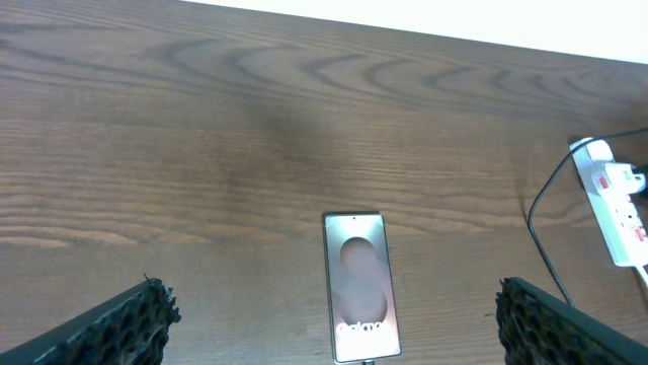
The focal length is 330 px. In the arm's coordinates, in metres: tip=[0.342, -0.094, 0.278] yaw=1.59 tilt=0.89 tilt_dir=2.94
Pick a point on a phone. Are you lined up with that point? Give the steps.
Phone: pixel (366, 338)
Going straight down, the gripper lands at: (255, 315)
Gap right in the picture: about 0.120 m
Gap up in the picture: about -0.022 m
Picture right, in the arm's axes = (cos(yaw), sin(yaw)) = (cos(1.59), sin(1.59)) = (-0.019, 1.000)
Picture up, in the arm's axes = (-sin(yaw), cos(yaw)) = (-1.000, -0.019)
Move = gap right * picture right + gap up * picture up = 0.120 * (-0.019, 1.000) + (-0.022) * (-1.000, -0.019) = (0.020, 0.120) m
Target = tip + move = (0.342, -0.094) + (0.020, 0.120) = (0.362, 0.026) m
Length of the move = sqrt(0.020^2 + 0.120^2) = 0.122 m
Lined up (within 0.02 m)? 0.122 >= 0.02, so no
